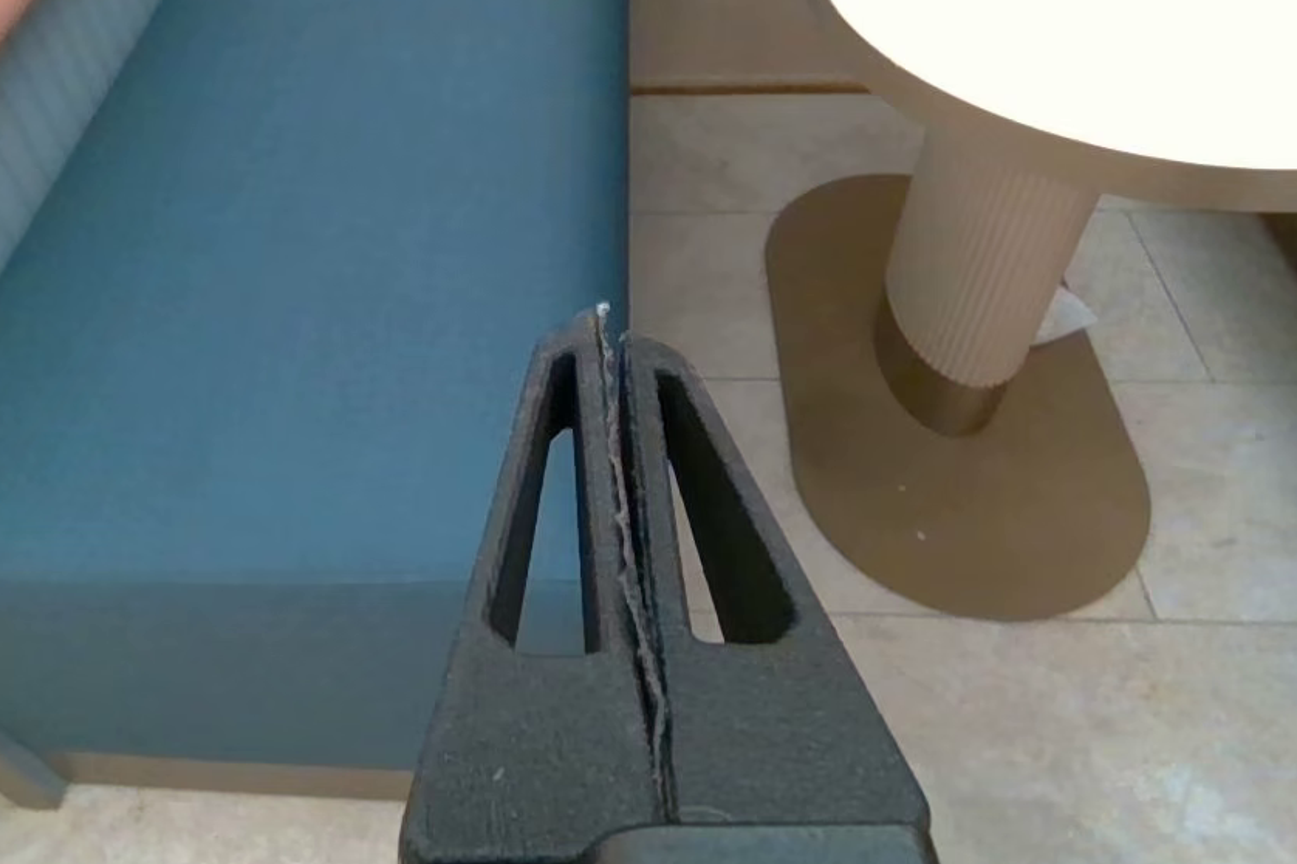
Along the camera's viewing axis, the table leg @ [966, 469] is 117.0 cm out.
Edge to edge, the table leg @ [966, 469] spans 40.1 cm.
